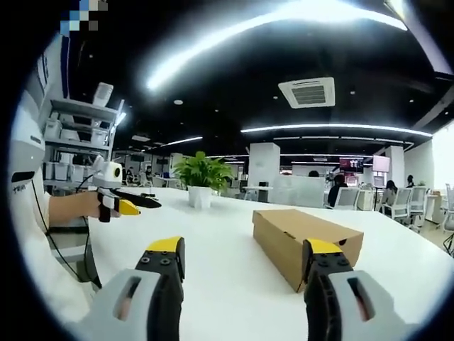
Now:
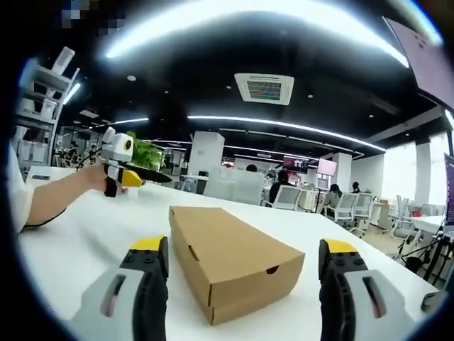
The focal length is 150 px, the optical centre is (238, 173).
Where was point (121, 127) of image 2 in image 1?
[176, 147]
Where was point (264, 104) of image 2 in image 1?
[312, 109]
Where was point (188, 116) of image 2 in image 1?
[241, 130]
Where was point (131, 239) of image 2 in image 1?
[219, 241]
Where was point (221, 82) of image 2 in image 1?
[267, 93]
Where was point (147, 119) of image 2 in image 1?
[201, 138]
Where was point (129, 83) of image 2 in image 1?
[177, 107]
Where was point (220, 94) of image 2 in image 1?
[269, 105]
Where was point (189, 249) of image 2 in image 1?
[284, 234]
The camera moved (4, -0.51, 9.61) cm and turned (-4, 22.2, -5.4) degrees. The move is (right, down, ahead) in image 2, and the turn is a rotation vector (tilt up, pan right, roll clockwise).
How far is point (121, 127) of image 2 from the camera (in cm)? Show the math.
In image 1: (176, 147)
Lens distortion: too large to triangulate
Depth ≈ 435.5 cm
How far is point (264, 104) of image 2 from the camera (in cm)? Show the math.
In image 1: (312, 109)
Lens distortion: too large to triangulate
Depth ≈ 308.4 cm
